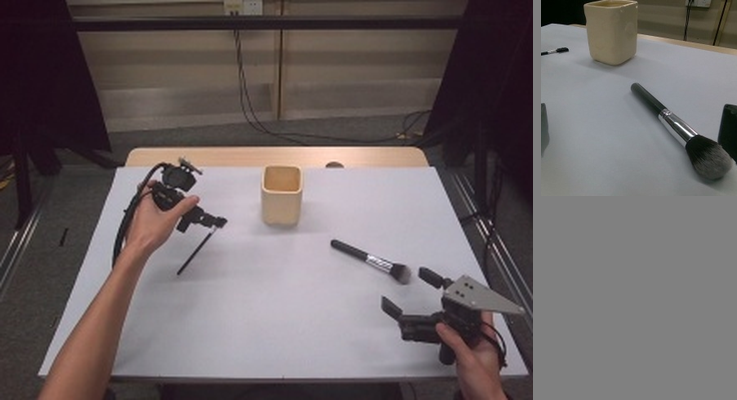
Is point <591, 26> nearer than 20 centimeters to the camera or not? Answer yes or no. -> no
Which is closest to the camera between the powder brush at <672, 122> and the cup at <610, 30>? -> the powder brush
Measured from the camera, is point <706, 87> farther than point <554, 185>? Answer yes or no. -> yes
Need to know how much deeper point <683, 82> is than point <643, 180>. [centimeters] -> 14.3 centimeters
Please report the distance between the lens and point <578, 99>. [centimeters] -> 26.1 centimeters
Let me know the depth of point <736, 169>. [centimeters] -> 18.0 centimeters
Next, the distance between the powder brush at <672, 122> and the cup at <610, 30>. [centimeters] -> 19.7 centimeters
